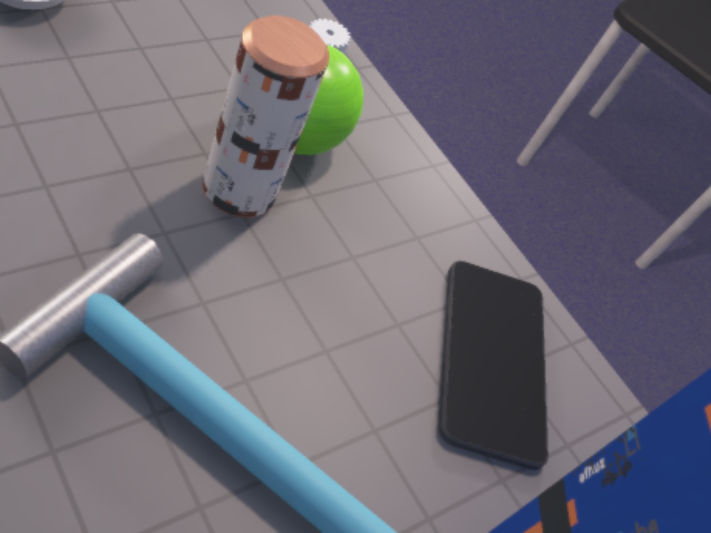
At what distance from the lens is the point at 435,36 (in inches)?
91.10

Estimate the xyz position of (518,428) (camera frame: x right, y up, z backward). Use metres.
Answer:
(0.101, -0.101, -0.514)

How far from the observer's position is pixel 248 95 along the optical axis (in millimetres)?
472

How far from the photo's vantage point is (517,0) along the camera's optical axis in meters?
2.58

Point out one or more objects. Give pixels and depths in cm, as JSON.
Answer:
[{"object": "can", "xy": [263, 113], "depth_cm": 47.7}, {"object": "hammer", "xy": [221, 420], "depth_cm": 43.0}]

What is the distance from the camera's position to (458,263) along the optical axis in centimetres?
58.5

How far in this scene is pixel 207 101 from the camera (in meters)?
0.61

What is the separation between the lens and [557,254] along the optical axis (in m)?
1.92

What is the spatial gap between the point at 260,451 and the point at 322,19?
44.0 centimetres

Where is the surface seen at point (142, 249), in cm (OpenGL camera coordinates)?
(-12.8, 1.0, -47.7)

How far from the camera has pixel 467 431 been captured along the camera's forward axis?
50.0 centimetres

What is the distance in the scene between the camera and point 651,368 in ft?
5.90
